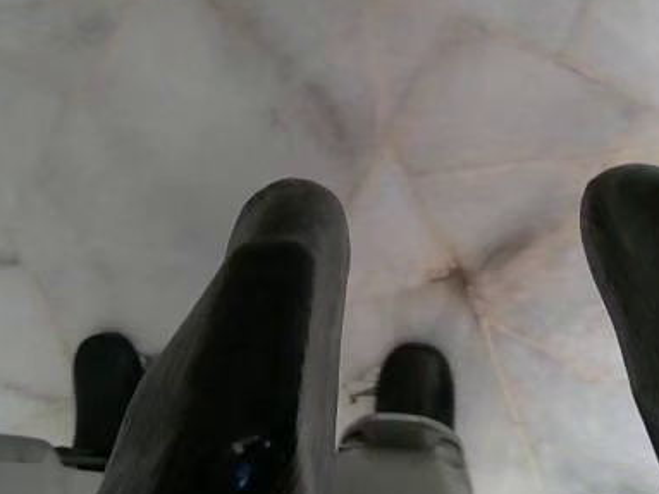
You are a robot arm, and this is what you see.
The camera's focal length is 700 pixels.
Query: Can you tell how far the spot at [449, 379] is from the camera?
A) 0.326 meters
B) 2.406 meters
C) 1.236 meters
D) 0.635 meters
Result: D)
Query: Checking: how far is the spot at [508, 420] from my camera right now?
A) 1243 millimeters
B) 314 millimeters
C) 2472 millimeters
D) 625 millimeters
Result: D)
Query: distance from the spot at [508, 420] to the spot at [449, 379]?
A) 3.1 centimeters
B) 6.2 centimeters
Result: B)
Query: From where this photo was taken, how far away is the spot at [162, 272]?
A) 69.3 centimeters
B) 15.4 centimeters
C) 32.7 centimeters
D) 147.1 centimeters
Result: A)
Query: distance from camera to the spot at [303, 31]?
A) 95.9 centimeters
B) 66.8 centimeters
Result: B)
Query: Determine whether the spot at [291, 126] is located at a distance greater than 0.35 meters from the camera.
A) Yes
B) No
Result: A)
